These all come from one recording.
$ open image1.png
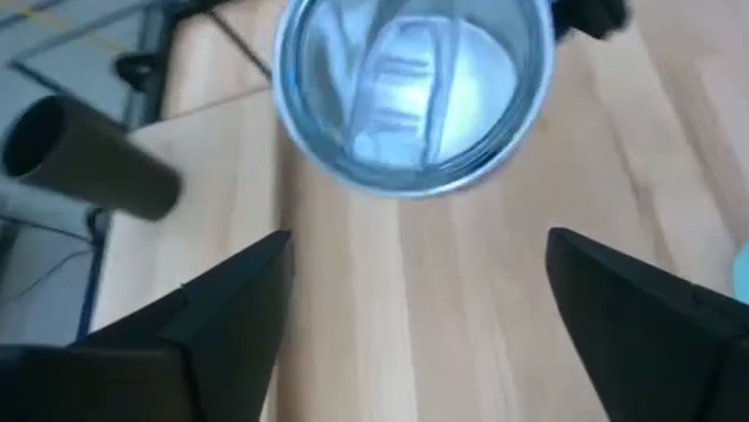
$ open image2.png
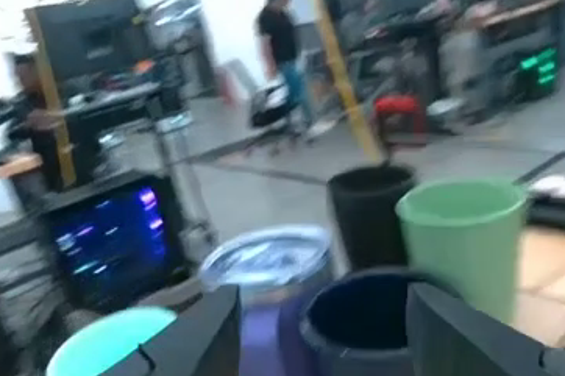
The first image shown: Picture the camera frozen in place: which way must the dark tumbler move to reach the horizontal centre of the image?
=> right
